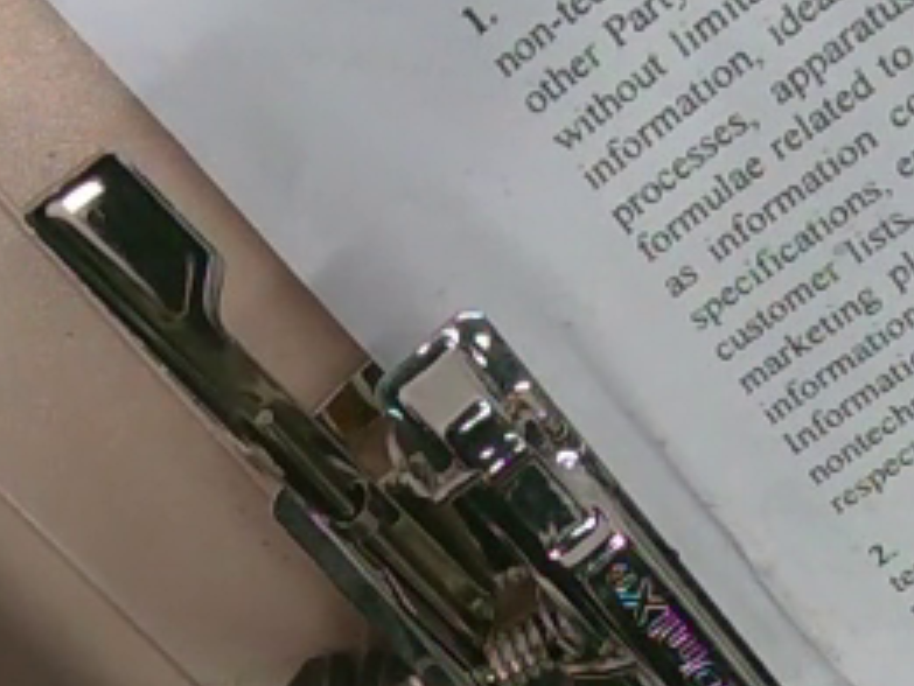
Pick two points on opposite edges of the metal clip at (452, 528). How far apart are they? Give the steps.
Actual size ≈ 2.7 cm
Endpoints: (361, 606), (573, 428)
Size in pixels = √((573 - 361)² + (606 - 428)²) = 277 px
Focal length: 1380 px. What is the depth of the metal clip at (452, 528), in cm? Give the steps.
Distance from the camera = focal length · actual size / size in pixels = 1380 · 2.7 / 277 = 13.5 cm
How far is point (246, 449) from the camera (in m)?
0.130
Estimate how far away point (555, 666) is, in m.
0.137
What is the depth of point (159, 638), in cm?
14.8
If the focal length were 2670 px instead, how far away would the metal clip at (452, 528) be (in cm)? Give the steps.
Distance from the camera = focal length · actual size / size in pixels = 2670 · 2.7 / 277 = 26.0 cm
